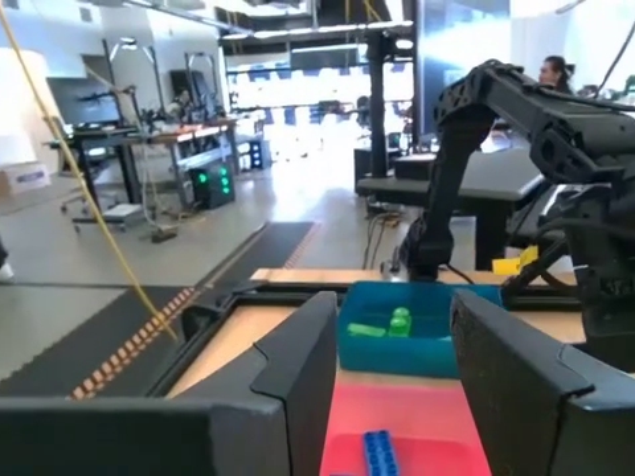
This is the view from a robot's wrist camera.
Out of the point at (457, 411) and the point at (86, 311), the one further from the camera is the point at (86, 311).
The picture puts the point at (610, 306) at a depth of three hundred seven millimetres.
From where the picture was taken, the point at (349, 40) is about five thousand three hundred thirty-five millimetres away.
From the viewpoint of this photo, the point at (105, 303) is two thousand eight hundred thirty-two millimetres away.
